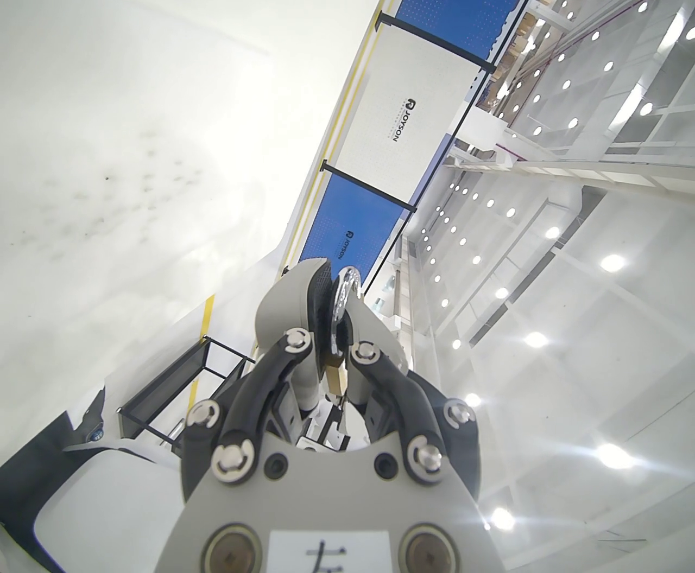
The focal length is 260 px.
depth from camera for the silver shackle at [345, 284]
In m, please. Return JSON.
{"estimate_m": 0.131}

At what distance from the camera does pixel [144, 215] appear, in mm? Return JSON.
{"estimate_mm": 204}

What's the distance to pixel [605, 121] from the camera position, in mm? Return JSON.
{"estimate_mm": 4006}

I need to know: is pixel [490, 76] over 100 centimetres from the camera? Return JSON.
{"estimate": true}

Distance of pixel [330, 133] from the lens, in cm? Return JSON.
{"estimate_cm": 252.2}

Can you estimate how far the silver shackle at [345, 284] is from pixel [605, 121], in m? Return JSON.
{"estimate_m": 6.668}

